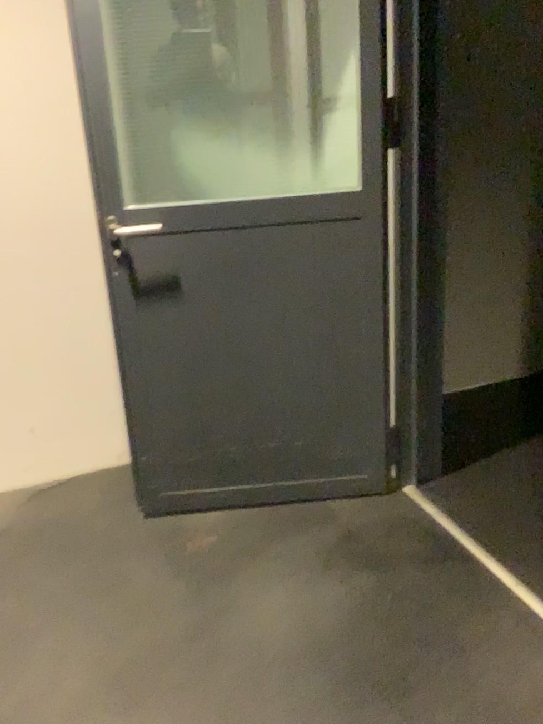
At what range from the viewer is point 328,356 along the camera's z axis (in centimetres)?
286

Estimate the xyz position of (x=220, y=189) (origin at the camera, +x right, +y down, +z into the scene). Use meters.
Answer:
(-0.15, -0.51, 2.68)

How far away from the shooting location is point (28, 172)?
9.88 ft

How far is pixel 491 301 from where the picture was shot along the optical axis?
385cm

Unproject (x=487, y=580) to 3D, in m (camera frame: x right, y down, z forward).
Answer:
(0.62, 0.63, 2.55)

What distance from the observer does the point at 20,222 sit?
10.0ft

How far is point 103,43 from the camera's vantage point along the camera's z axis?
8.29ft

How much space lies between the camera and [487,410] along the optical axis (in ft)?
12.1

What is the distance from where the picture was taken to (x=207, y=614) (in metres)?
2.50

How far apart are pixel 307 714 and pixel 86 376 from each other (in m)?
1.65

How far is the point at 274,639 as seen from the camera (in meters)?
2.37

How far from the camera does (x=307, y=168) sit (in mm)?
2681

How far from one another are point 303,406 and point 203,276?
539mm

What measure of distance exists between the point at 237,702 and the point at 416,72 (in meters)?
1.84

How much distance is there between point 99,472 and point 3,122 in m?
1.32

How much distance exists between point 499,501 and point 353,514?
49 centimetres

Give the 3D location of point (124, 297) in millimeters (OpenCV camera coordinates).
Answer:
(-453, -197, 2746)

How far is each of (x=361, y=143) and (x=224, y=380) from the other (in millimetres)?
846
